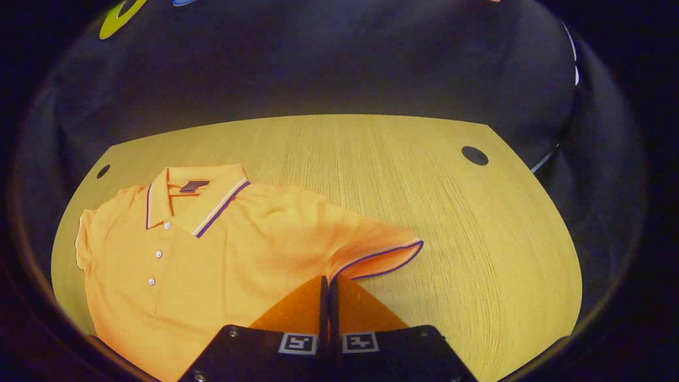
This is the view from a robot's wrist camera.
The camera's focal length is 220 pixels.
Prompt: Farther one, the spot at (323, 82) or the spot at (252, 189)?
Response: The spot at (323, 82).

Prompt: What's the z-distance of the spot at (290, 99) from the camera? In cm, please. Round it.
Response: About 38 cm.

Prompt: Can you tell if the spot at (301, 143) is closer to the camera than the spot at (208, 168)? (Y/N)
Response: N.

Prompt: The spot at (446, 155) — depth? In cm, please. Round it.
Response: About 31 cm.

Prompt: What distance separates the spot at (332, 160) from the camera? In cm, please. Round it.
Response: About 31 cm.

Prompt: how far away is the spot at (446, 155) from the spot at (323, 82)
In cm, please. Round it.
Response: About 27 cm.

